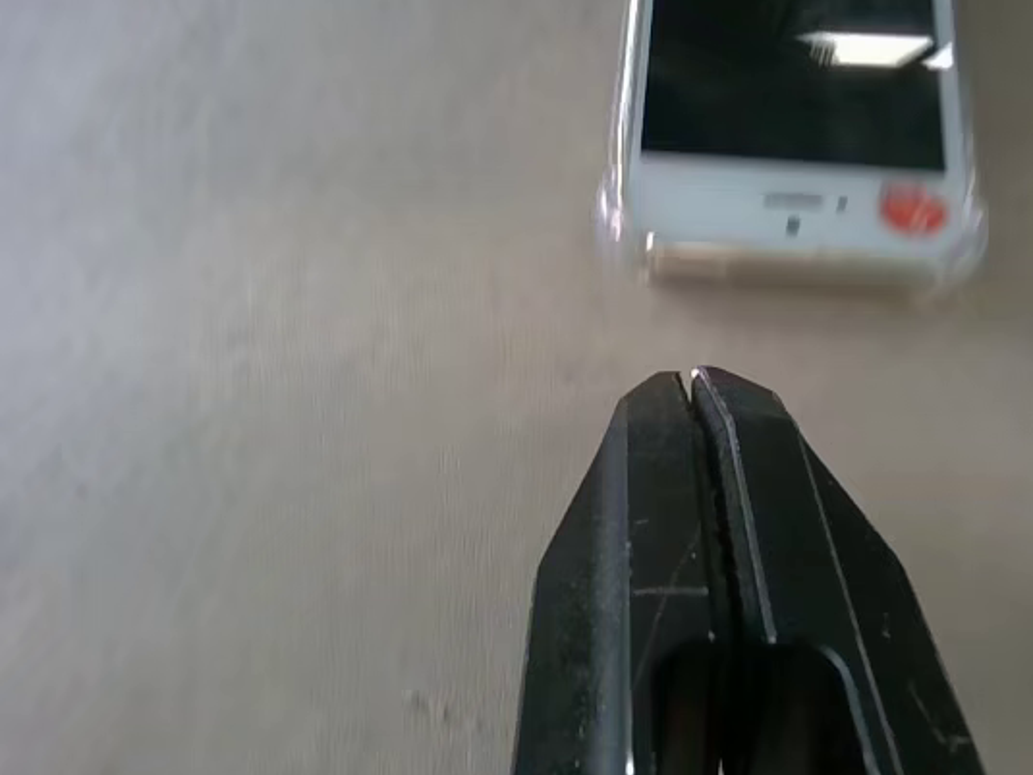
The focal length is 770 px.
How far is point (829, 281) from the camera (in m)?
0.123
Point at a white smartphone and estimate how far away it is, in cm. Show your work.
Position in the image: (796, 122)
Edges: (626, 84), (962, 84)
Size in pixels = 962 - 626 = 336 px
True size ≈ 5.7 cm
Depth = focal length × true size / size in pixels = 770 × 5.7 / 336 = 13.1 cm
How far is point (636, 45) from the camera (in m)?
0.132
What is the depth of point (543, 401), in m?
0.122
